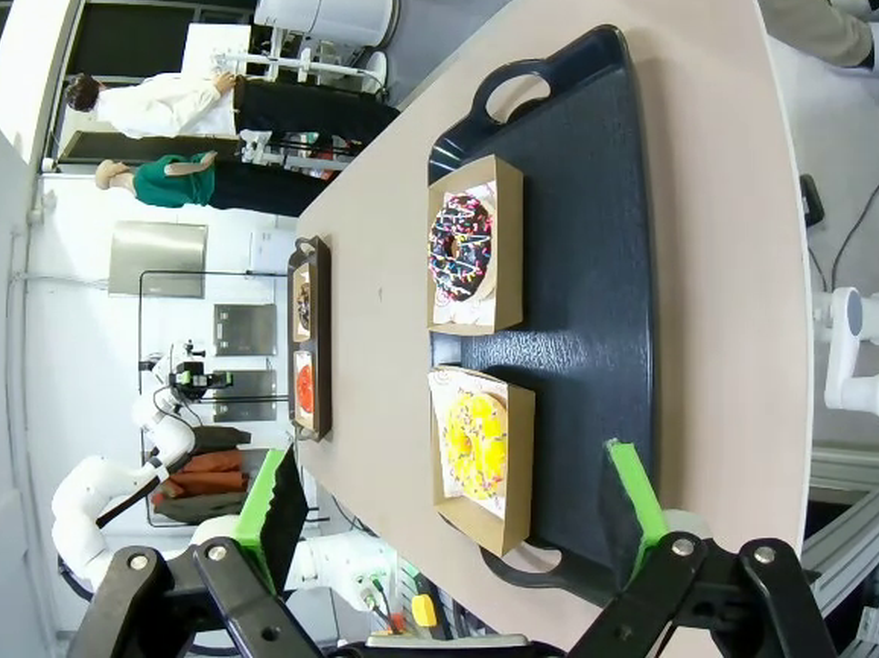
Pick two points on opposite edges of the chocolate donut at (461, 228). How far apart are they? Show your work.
True size ≈ 9.2 cm
Edge pixels: (460, 195), (460, 300)
Apparent size = 300 − 195 = 105 px
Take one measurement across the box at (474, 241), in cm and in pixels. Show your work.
True size ≈ 14.8 cm
Edge pixels: (474, 161), (474, 335)
Apparent size = 335 − 161 = 174 px
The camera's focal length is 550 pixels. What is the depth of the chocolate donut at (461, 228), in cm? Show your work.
Distance = focal length × true size / apparent size = 550 × 9.2 / 105 = 48.2 cm
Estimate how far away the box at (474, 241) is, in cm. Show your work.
Distance = focal length × true size / apparent size = 550 × 14.8 / 174 = 46.8 cm
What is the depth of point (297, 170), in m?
3.312
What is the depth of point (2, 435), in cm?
288.3
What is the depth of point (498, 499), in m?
0.420
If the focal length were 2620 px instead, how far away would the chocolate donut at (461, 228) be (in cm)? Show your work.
Distance = focal length × true size / apparent size = 2620 × 9.2 / 105 = 229.6 cm
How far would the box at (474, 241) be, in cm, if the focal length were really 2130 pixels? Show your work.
Distance = focal length × true size / apparent size = 2130 × 14.8 / 174 = 181.2 cm
